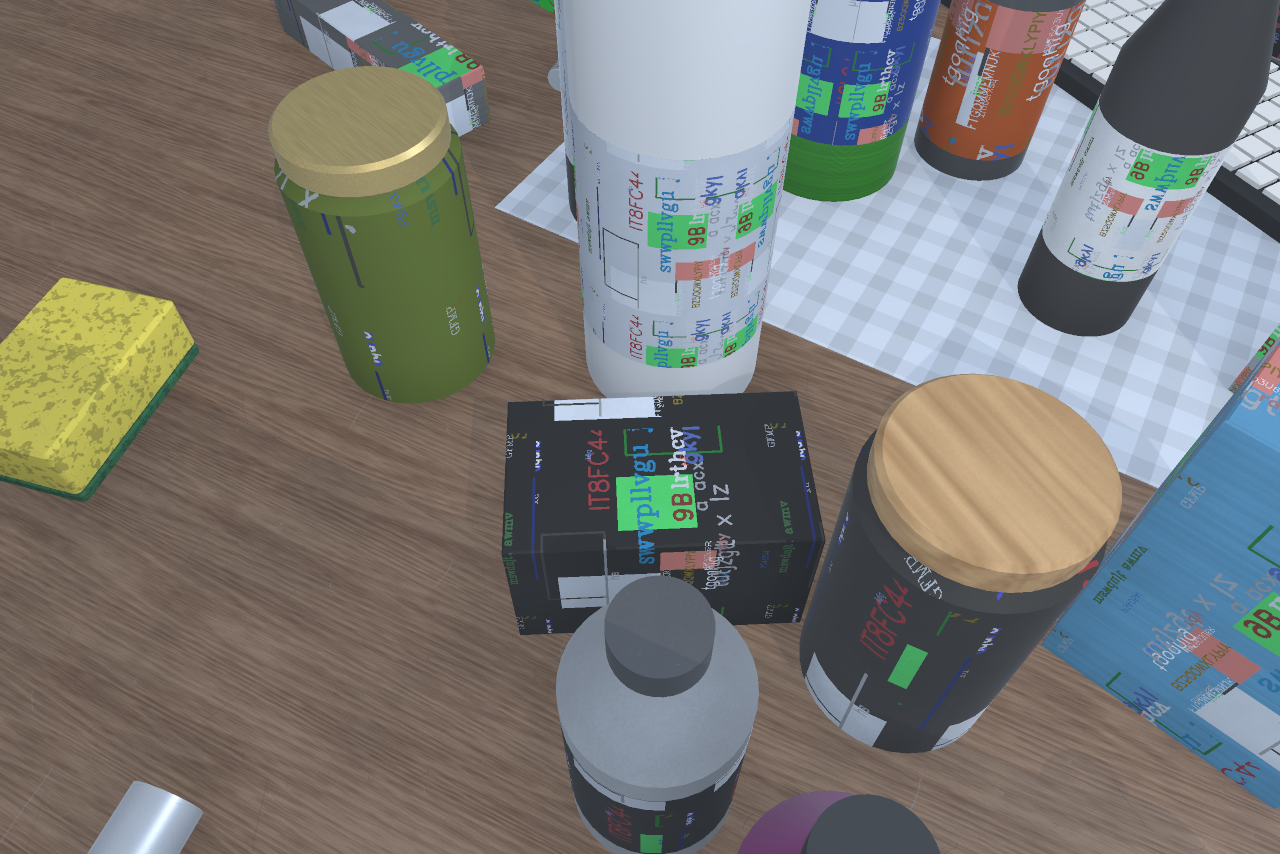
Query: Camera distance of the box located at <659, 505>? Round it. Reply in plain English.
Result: The box located at <659, 505> sits about 0.35 m away.
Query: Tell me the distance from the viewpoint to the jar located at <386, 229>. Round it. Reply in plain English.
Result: It's about 0.38 m away.
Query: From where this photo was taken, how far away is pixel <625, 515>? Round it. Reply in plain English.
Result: Estimated at 0.35 m.
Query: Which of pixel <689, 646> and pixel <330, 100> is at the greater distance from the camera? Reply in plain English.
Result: Pixel <330, 100> is deeper.
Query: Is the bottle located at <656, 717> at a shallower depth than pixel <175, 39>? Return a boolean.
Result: true
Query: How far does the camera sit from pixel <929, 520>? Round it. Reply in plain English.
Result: Roughly 0.26 m from the viewpoint.
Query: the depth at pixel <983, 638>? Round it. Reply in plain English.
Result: Roughly 0.28 m.
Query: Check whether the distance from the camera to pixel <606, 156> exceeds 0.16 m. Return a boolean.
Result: true
